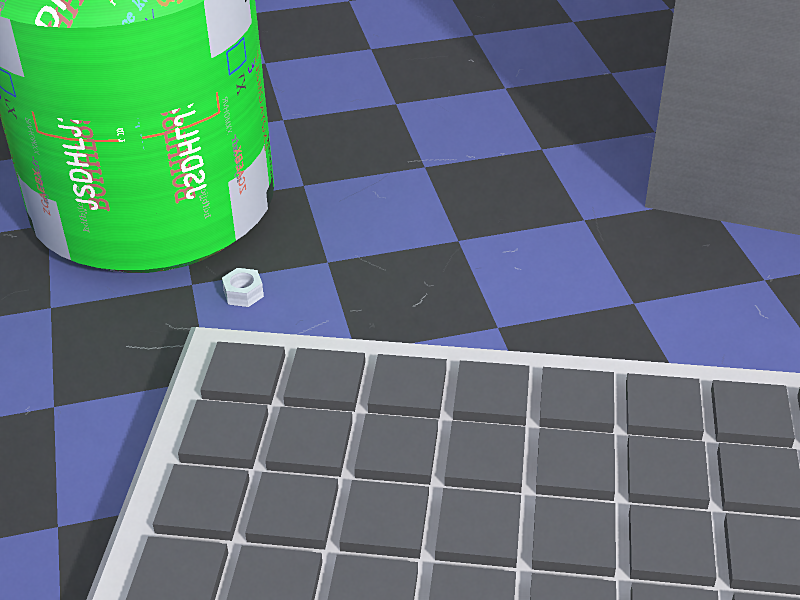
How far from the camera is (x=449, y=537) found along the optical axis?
23.5 centimetres

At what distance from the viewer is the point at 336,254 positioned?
1.082ft

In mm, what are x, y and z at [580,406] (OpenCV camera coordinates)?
(40, 23, 261)

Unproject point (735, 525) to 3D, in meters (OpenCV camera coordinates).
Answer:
(0.067, 0.045, 0.236)

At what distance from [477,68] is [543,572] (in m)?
0.217

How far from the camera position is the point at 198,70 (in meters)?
0.287

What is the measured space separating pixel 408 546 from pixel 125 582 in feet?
0.182

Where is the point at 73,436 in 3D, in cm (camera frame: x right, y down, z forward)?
(-7.7, 3.2, 28.0)

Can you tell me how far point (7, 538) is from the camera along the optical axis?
0.845 feet

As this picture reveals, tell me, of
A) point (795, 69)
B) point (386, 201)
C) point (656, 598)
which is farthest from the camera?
point (386, 201)

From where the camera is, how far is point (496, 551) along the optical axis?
9.14 inches

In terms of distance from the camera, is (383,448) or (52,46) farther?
(52,46)

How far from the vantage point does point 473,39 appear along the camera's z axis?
420 millimetres

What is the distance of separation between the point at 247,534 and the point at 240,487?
12 mm

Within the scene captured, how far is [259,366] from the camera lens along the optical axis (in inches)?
10.72

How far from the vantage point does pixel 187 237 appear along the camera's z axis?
0.314 metres

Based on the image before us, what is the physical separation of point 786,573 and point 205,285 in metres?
0.167

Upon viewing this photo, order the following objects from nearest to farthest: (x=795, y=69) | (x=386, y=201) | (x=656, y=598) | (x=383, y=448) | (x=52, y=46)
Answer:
(x=656, y=598)
(x=383, y=448)
(x=52, y=46)
(x=795, y=69)
(x=386, y=201)

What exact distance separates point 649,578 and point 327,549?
0.207 ft

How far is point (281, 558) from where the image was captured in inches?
9.12

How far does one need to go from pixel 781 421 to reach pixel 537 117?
155 mm

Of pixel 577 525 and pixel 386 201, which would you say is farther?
pixel 386 201
